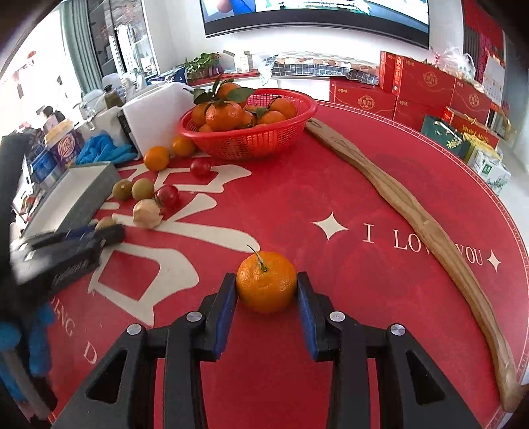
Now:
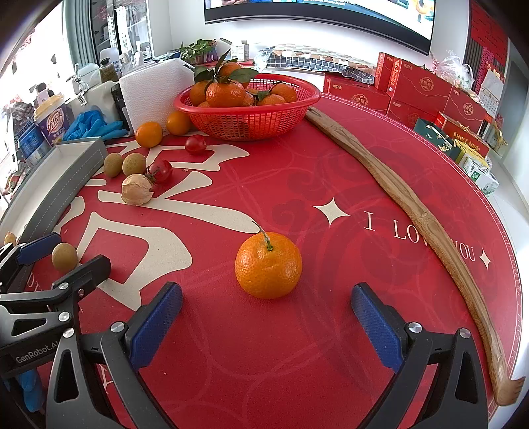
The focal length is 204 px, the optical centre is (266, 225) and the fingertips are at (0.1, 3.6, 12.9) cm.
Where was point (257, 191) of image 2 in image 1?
[259, 210]
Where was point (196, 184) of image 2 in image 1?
[202, 207]
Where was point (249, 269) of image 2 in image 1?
[246, 289]
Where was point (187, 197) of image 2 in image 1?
[194, 220]
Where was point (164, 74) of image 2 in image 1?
[164, 99]
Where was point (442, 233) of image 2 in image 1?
[446, 239]
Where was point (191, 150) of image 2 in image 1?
[196, 173]
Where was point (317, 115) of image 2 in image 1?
[317, 126]
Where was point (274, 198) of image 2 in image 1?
[275, 217]
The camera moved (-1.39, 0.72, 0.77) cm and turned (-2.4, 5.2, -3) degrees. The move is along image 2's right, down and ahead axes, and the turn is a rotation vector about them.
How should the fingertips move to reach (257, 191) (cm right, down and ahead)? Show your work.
In image 1: (259, 210)
Lens distortion: small
Corrected for the turn = (259, 210) rotated by (2.4, -5.2, 3) degrees = (241, 200)
Shift in x = 241 - 257 = -16 px
Pixels from centre = 241 - 266 = -25 px
Depth = (focal length × move right - pixels from centre × move ahead) / shift = (204 × (-1.39) - (-25) × 0.77) / (-16) = (-283.56 - (-19.25)) / (-16) = -264.31 / (-16) = 16.5 cm
Right of the camera = (x - centre x) × depth / focal length = (257 - 266) × 16.5 / 204 = -0.7 cm
Down from the camera = (y - centre y) × depth / focal length = (191 - 225) × 16.5 / 204 = -2.8 cm
Offset = (right, down, depth) - fingertips = (-0.7, -2.8, 16.5) - (0.1, 3.6, 12.9) = (-0.8, -6.4, 3.6) cm
Is that point where the fingertips would close? no
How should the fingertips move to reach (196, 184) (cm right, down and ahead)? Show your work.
In image 1: (202, 207)
Lens distortion: too large to triangulate
Estimated depth ≈ 16.6 cm
Right of the camera ≈ -6.0 cm
Down from the camera ≈ -3.5 cm
Offset = (right, down, depth) - fingertips = (-6.0, -3.5, 16.6) - (0.1, 3.6, 12.9) = (-6.1, -7.1, 3.7) cm
Is that point where the fingertips would close? no
